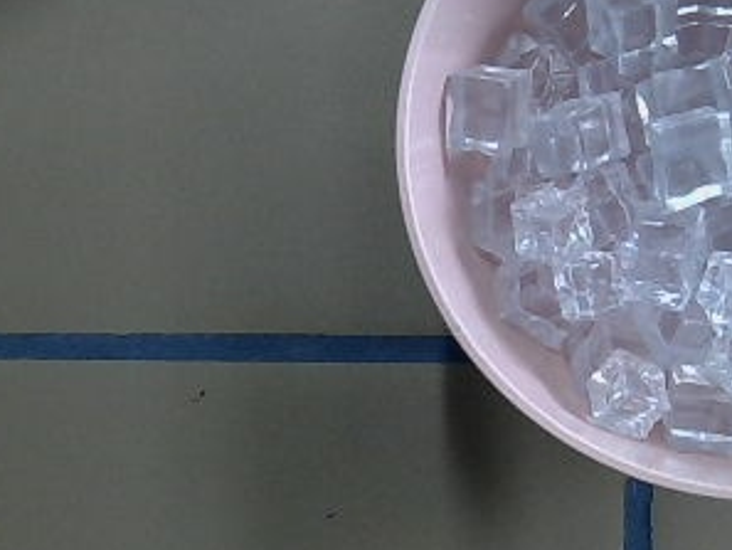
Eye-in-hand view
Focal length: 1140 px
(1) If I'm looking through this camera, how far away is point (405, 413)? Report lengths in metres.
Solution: 0.410
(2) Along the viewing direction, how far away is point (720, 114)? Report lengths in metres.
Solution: 0.338
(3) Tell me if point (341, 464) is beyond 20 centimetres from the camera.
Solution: Yep.
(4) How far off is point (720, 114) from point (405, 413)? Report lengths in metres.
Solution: 0.153
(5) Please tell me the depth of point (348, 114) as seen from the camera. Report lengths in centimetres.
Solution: 43.3
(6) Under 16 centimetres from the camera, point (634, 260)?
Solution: Nope.
